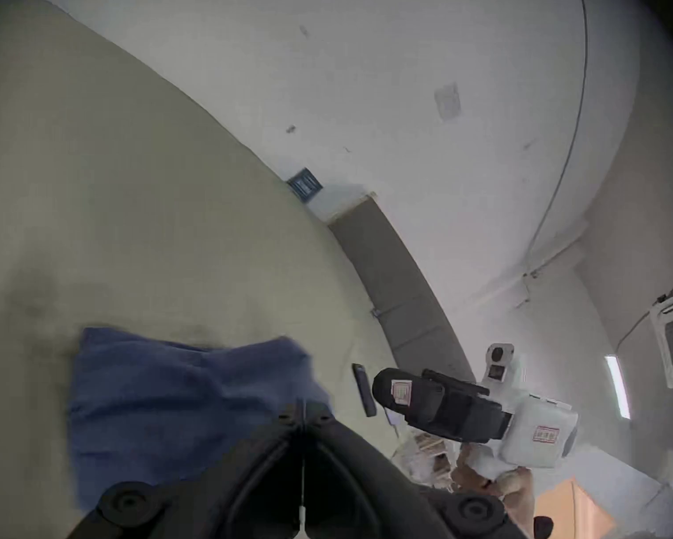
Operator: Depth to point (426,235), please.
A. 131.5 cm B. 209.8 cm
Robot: B
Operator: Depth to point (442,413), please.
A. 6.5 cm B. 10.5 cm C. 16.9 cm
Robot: C
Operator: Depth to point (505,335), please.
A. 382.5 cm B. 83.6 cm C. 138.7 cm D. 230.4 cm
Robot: A
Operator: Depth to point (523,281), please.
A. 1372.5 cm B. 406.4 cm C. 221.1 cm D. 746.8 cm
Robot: B
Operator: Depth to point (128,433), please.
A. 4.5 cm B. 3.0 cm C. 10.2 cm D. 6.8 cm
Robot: C
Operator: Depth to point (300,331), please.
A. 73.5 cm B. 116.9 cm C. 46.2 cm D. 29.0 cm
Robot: C
